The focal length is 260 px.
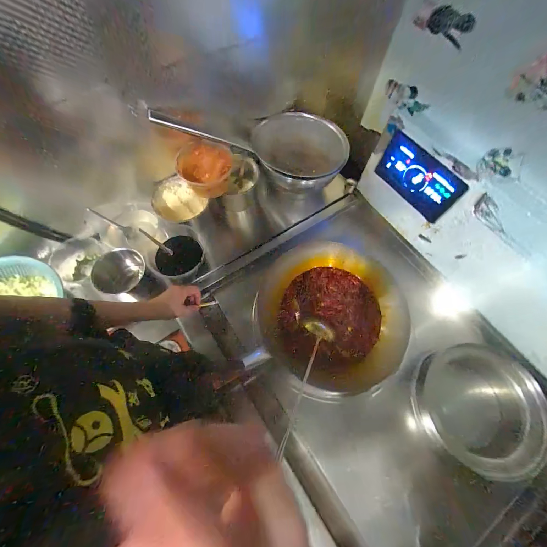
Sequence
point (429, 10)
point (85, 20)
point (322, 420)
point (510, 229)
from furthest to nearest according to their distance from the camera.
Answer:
point (322, 420) > point (510, 229) > point (429, 10) > point (85, 20)

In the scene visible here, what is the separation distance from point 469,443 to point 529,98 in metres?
0.816

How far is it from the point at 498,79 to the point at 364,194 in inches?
16.87

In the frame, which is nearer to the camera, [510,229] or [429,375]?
[510,229]

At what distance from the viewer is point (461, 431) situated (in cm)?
72.1

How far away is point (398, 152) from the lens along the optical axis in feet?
2.364

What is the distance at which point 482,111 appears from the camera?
0.566 metres

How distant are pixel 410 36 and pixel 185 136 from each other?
57.8 centimetres

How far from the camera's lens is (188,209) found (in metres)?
0.855

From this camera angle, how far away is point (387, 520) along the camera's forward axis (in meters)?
0.686

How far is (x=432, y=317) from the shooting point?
851mm

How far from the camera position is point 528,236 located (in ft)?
1.942

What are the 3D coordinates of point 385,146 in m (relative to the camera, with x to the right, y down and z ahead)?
(0.328, -0.372, 0.763)

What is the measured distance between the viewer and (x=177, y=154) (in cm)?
75.3

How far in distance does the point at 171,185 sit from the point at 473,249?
2.922 feet

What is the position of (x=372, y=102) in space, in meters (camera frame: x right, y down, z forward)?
(0.282, -0.489, 0.748)

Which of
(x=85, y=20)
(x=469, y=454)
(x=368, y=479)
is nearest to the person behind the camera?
(x=85, y=20)

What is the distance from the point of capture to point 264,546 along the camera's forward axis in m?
0.077

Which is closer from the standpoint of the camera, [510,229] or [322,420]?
[510,229]

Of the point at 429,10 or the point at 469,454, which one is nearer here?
the point at 429,10

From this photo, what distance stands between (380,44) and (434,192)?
37.3 cm

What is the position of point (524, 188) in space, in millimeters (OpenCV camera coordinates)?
(551, -187, 576)

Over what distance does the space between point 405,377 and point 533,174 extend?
64.4 centimetres
